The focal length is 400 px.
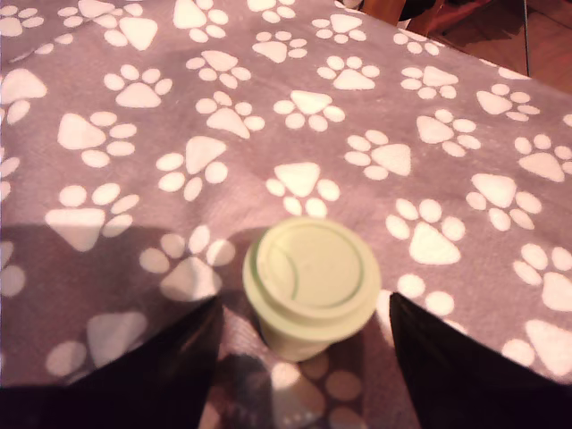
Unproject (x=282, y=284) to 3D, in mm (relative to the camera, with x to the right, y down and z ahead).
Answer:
(-1, 16, 99)

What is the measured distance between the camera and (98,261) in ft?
0.464

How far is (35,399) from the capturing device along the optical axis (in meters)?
0.056

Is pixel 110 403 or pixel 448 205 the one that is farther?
pixel 448 205

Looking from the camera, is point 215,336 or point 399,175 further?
point 399,175

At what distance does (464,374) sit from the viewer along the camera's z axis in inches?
3.15

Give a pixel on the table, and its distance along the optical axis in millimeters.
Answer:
[135, 134], 181 millimeters

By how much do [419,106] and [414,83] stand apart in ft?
0.065

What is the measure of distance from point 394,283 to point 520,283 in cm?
4.9

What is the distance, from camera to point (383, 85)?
0.724 ft

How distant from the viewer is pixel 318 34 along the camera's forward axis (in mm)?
245

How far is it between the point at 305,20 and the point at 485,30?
1.838 metres

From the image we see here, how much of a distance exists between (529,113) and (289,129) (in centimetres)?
13.1

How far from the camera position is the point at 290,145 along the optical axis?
18.7 centimetres

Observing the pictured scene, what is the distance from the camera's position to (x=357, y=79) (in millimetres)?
221

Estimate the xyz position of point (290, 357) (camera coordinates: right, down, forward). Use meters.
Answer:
(0.000, 0.042, 0.124)

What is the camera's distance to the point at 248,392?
0.120 metres
